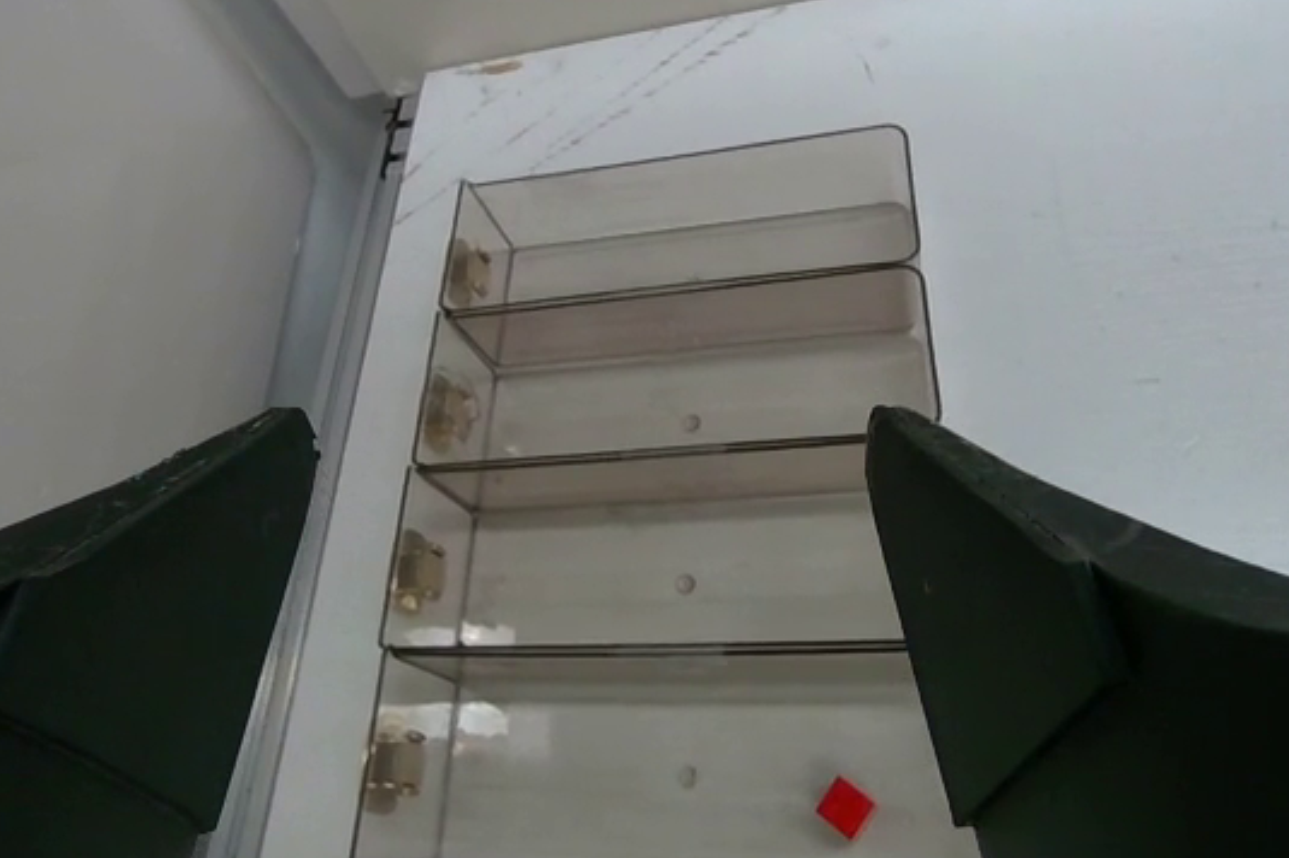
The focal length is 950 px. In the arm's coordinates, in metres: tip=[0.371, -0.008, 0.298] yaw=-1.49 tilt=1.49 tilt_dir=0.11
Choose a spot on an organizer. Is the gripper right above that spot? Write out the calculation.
Organizer: at (642, 630)
Spot straight below the gripper: (808, 744)
Gap right in the picture: about -0.067 m
Gap up in the picture: about 0.050 m
Picture right, in the arm's axes = (cos(yaw), sin(yaw)) = (cos(-1.49), sin(-1.49)) = (0.081, -0.997)
Picture up, in the arm's axes = (-sin(yaw), cos(yaw)) = (0.997, 0.081)
Move = gap right * picture right + gap up * picture up = -0.067 * (0.081, -0.997) + 0.050 * (0.997, 0.081) = (0.044, 0.071) m
New position = tip + move = (0.371, -0.008) + (0.044, 0.071) = (0.415, 0.063) m
Length of the move = sqrt(0.044^2 + 0.071^2) = 0.084 m
Lined up (within 0.02 m)? 0.084 >= 0.02, so no
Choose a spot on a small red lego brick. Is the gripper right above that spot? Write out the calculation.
Small red lego brick: at (844, 806)
Spot straight below the gripper: (808, 744)
Gap right in the picture: about 0.013 m
Gap up in the picture: about -0.025 m
Picture right, in the arm's axes = (cos(yaw), sin(yaw)) = (cos(-1.49), sin(-1.49)) = (0.081, -0.997)
Picture up, in the arm's axes = (-sin(yaw), cos(yaw)) = (0.997, 0.081)
Move = gap right * picture right + gap up * picture up = 0.013 * (0.081, -0.997) + (-0.025) * (0.997, 0.081) = (-0.024, -0.015) m
New position = tip + move = (0.371, -0.008) + (-0.024, -0.015) = (0.347, -0.023) m
Length of the move = sqrt((-0.024)^2 + (-0.015)^2) = 0.028 m
Lined up (within 0.02 m)? 0.028 >= 0.02, so no
